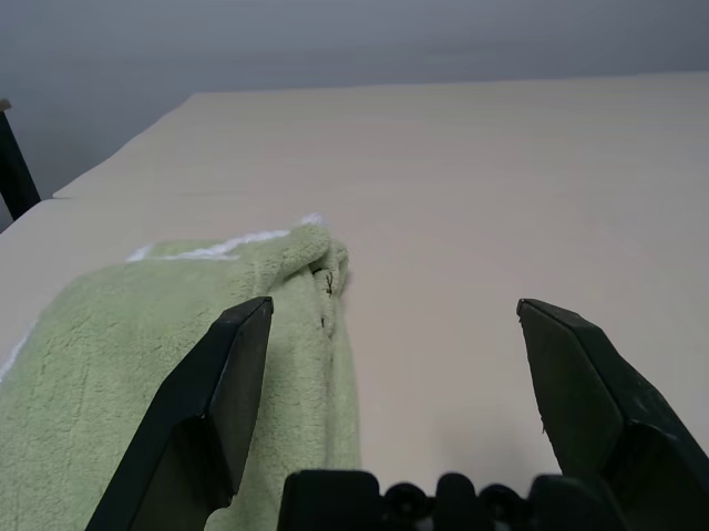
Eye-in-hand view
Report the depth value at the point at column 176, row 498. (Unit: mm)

Looks like 71 mm.

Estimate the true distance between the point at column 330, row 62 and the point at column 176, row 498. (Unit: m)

Roughly 0.891 m in a straight line.

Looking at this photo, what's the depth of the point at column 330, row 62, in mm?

841 mm, roughly.

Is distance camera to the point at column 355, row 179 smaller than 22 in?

Yes.

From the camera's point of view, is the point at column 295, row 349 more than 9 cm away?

Yes.

